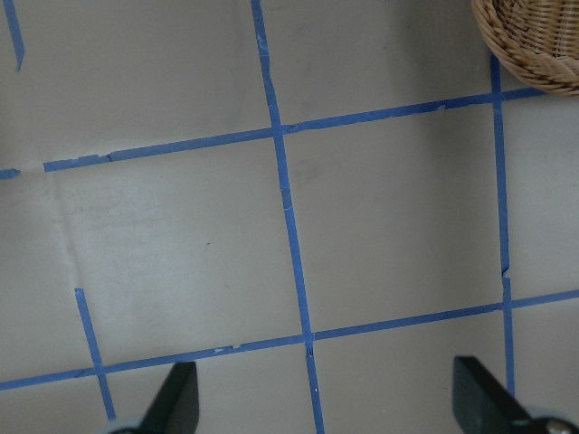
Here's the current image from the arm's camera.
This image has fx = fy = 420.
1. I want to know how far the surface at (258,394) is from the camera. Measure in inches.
19.8 in
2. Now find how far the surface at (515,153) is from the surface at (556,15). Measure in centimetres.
14.0 cm
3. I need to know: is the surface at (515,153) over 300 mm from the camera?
Yes
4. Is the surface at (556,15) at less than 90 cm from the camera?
Yes
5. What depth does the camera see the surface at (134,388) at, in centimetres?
49.5 cm
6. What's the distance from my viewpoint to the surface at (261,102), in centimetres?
43.8 cm
